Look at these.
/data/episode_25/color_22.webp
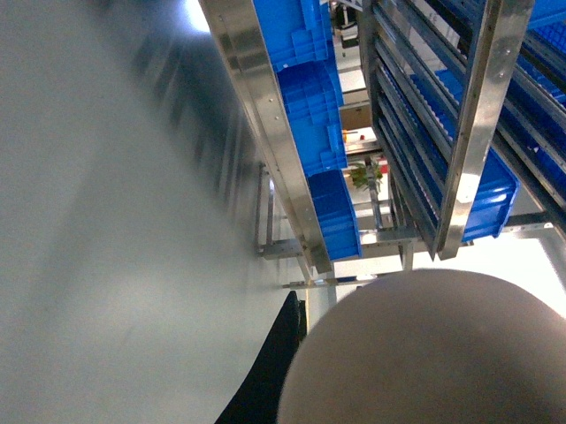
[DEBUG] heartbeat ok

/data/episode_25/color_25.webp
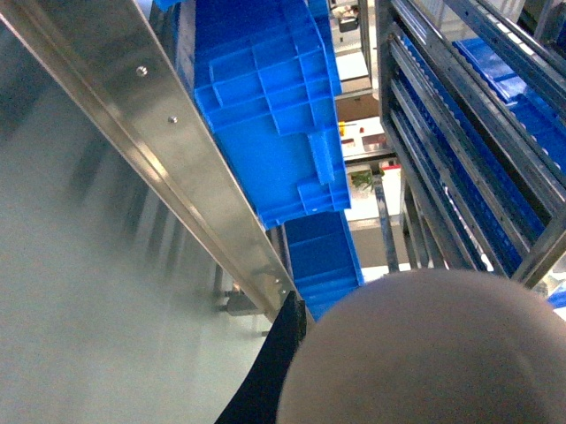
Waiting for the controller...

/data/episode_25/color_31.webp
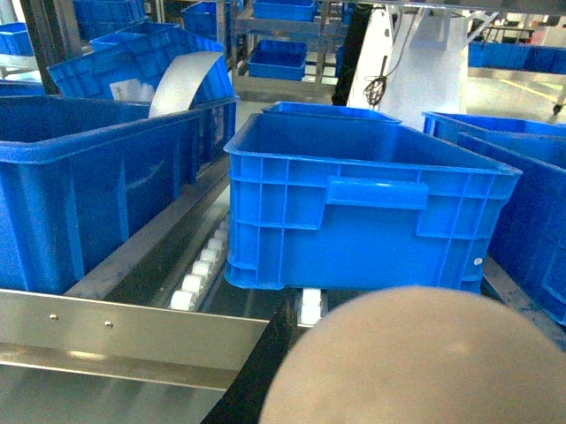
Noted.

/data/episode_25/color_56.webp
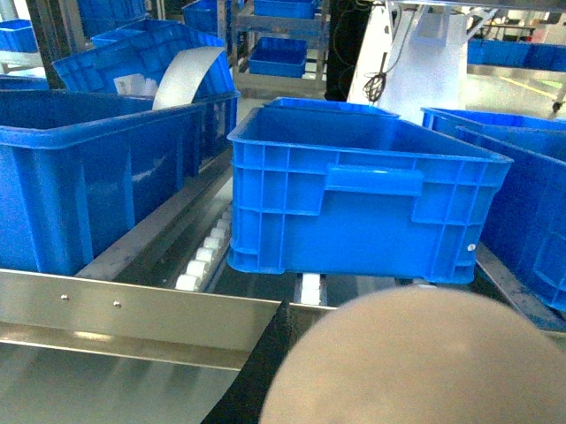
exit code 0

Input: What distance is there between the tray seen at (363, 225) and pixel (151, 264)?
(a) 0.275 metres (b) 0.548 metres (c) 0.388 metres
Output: (a)
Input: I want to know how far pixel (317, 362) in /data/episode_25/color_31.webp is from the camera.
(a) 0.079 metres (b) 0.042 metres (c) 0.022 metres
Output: (a)
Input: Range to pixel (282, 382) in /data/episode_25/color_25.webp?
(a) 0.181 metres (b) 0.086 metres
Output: (b)
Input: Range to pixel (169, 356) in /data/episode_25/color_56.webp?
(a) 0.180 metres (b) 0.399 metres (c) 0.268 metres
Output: (b)
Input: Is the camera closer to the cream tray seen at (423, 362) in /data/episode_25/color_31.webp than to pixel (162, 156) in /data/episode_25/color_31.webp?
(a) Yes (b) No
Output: (a)
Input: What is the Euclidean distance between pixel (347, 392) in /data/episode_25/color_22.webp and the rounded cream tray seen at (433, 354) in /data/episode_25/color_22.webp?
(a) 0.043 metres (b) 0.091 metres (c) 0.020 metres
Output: (c)
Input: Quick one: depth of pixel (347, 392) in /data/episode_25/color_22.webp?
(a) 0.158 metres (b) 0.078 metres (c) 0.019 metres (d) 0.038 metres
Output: (b)
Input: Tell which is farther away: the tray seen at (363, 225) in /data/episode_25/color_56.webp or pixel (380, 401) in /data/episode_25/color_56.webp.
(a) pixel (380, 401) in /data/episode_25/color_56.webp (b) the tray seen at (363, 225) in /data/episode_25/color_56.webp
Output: (b)
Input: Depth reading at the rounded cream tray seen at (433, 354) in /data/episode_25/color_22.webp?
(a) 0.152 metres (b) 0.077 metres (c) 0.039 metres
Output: (b)
